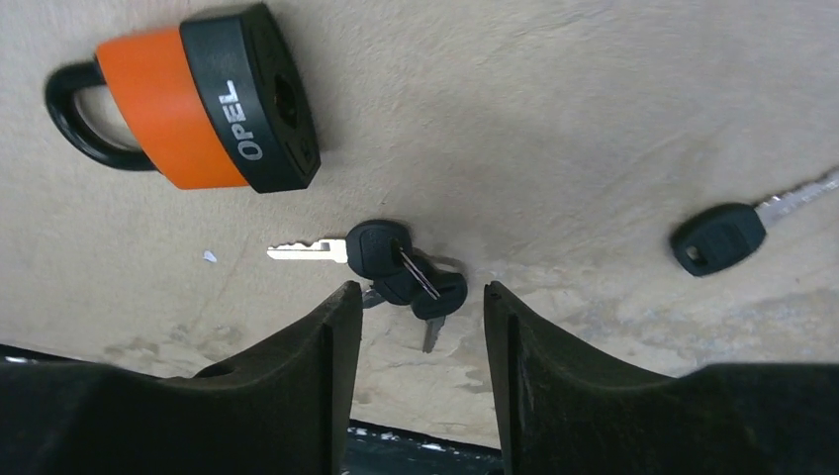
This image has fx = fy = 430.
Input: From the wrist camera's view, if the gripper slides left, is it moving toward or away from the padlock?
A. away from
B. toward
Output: B
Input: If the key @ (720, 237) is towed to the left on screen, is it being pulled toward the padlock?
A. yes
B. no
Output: A
